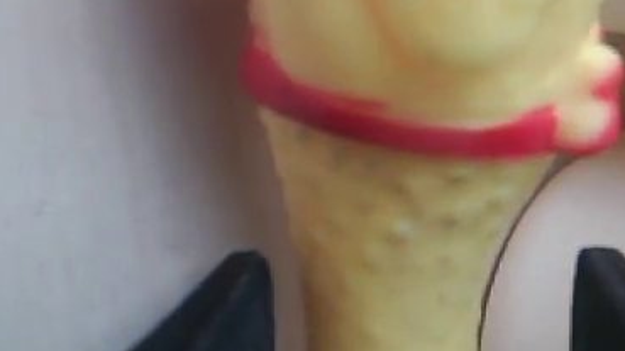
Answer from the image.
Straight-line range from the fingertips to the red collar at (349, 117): 1.8 inches.
